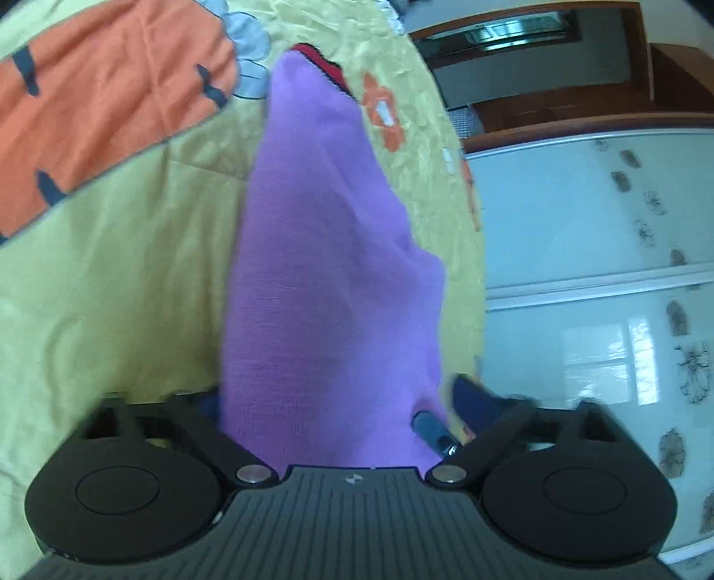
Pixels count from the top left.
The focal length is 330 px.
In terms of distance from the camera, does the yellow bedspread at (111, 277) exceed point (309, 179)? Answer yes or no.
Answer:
no
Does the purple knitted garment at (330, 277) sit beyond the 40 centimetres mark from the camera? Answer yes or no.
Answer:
no
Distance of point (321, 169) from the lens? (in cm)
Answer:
roughly 17.4 centimetres
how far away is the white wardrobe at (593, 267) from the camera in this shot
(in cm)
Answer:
roughly 82.3 centimetres
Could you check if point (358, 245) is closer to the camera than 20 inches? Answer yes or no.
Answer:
yes
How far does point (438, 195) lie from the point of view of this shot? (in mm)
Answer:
roughly 408 millimetres
